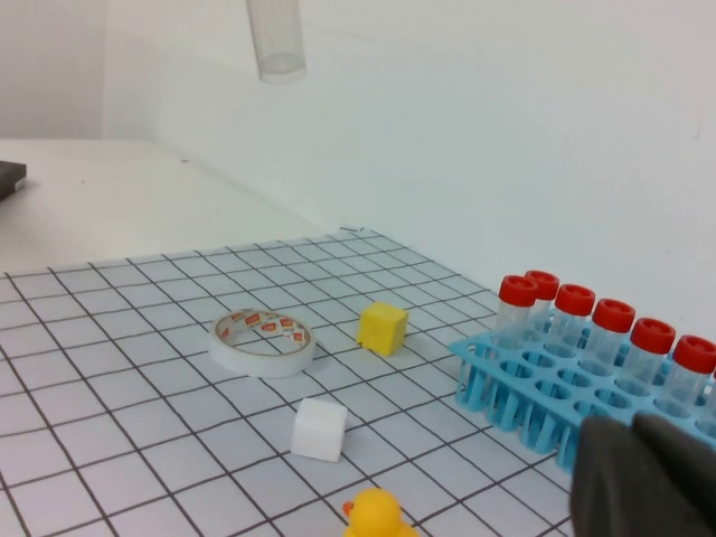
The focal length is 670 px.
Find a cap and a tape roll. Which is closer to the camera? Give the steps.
Cap: pixel (652, 335), depth ~ 49.3 cm
Tape roll: pixel (244, 363), depth ~ 54.5 cm
Depths: 49.3 < 54.5
Closer to the camera: cap
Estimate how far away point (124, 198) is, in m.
1.018
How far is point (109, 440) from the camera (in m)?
0.447
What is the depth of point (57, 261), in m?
0.769
